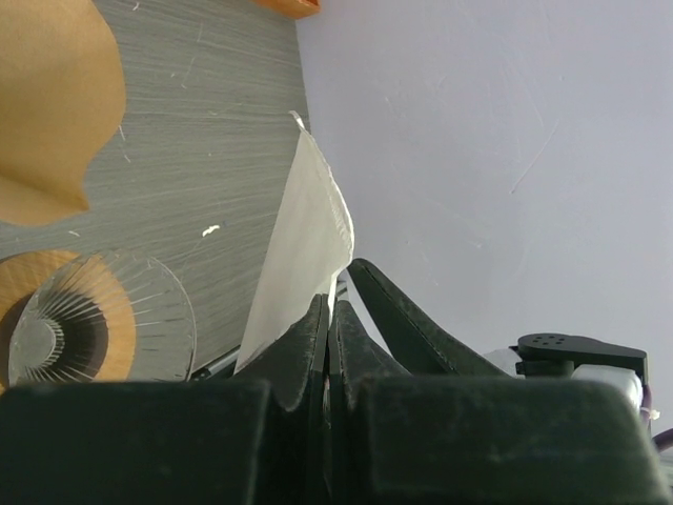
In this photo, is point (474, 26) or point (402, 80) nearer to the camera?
point (474, 26)

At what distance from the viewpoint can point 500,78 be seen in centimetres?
65.4

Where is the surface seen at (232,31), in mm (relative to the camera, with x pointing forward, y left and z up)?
(603, 138, 295)

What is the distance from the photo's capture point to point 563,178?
25.56 inches

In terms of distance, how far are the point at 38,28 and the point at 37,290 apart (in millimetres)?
121

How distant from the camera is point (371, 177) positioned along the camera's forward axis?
76.8 cm

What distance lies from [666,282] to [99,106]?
711 mm

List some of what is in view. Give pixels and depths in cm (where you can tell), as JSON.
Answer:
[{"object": "grey table", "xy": [203, 126], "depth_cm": 54.4}, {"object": "glass dripper", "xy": [90, 327]}, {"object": "white coffee filter", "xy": [310, 237], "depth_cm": 16.2}]

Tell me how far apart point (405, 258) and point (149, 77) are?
1.562 ft

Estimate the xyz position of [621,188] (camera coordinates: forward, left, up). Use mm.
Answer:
(622, -391, 87)

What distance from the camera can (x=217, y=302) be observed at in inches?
21.66

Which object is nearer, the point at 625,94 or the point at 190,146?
the point at 190,146

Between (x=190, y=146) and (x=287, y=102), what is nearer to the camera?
(x=190, y=146)

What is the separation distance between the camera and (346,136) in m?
0.768

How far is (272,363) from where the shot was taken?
0.291 ft

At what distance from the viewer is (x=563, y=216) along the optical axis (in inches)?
26.00

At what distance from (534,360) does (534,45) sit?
0.441 meters

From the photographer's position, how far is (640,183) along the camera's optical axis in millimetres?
611
